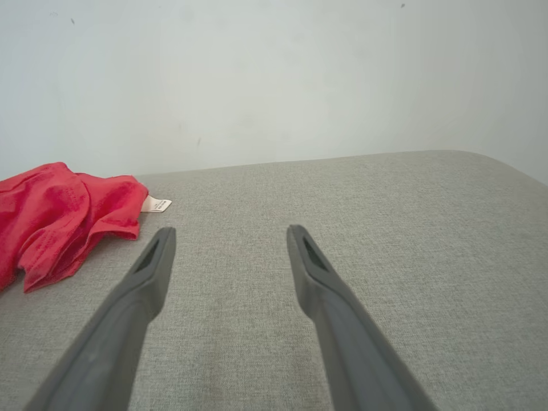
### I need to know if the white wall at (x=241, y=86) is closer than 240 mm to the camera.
No

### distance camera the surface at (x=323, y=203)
312 mm

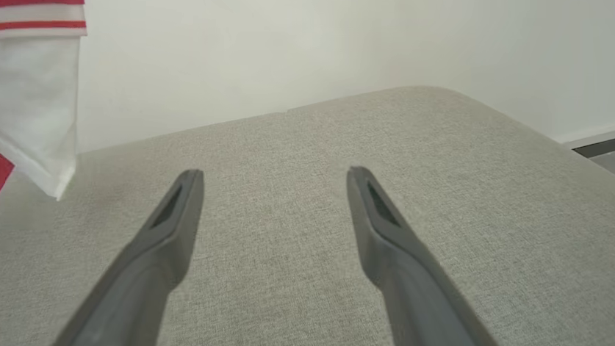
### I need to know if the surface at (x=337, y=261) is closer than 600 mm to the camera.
Yes

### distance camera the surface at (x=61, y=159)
228 mm

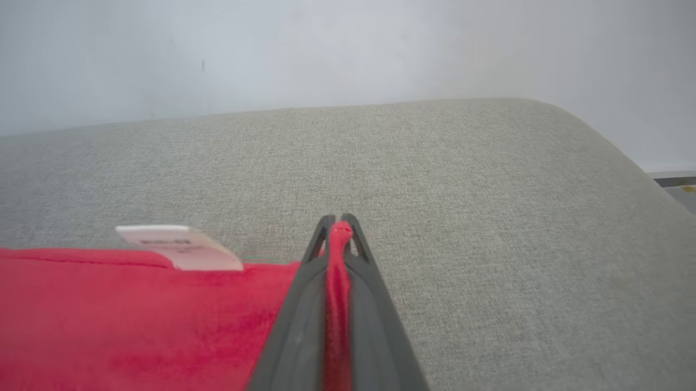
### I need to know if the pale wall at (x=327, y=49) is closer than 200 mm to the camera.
No

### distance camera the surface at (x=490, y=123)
250 mm

